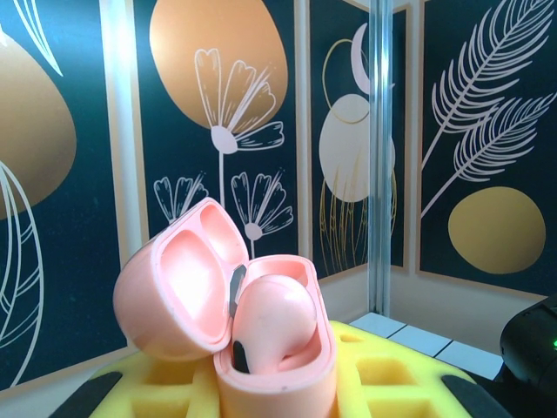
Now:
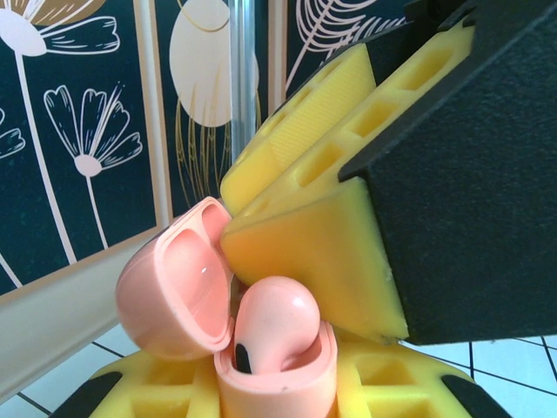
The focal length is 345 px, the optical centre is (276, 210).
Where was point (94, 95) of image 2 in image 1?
[263, 178]
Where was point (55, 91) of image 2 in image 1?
[238, 177]
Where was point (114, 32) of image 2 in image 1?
[281, 132]
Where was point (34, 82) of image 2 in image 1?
[227, 171]
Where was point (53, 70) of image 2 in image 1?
[239, 162]
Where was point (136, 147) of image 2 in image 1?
[288, 218]
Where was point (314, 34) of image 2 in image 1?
[450, 118]
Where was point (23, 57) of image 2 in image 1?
[224, 154]
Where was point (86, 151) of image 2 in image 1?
[253, 220]
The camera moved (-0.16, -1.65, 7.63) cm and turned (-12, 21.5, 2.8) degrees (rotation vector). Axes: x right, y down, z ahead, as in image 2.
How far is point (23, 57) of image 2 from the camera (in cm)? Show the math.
Same point in image 1: (224, 154)
Lens distortion: small
Corrected for the turn = (224, 154) rotated by (12, -21.5, -2.8) degrees = (62, 67)
Disparity in x = 62 - 23 = 39 px
Pixels from centre = 62 - 276 = -214 px
Depth = (focal length * move right - pixels from centre * move ahead) / disparity = (345 * (-0.16) - (-214) * 7.63) / 39 = (-55.2 - (-1632.82)) / 39 = 1577.62 / 39 = 40.5 cm
